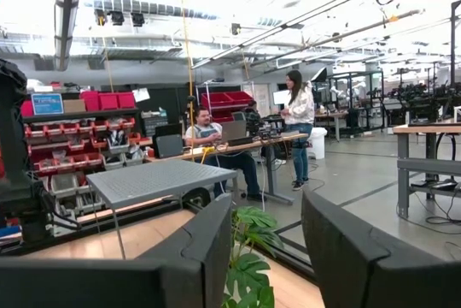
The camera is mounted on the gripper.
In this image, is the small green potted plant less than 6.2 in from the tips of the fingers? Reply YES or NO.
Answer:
NO
